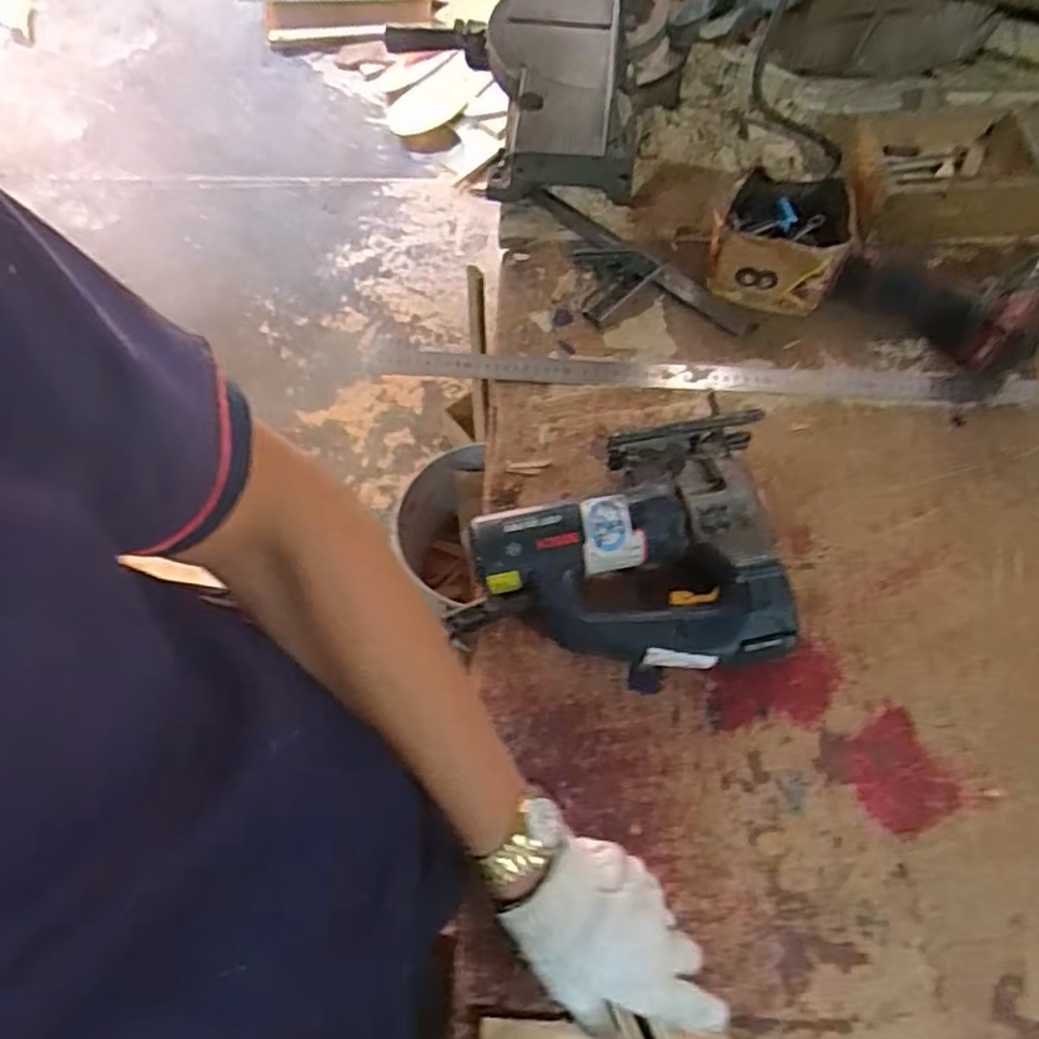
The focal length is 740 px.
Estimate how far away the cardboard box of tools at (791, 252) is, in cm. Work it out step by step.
Opposite edges: (710, 241), (854, 241)
Real span ≈ 14.2 cm
Apparent span = 854 - 710 = 144 px
Distance = focal length × real span / apparent span = 740 × 14.2 / 144 = 73.0 cm
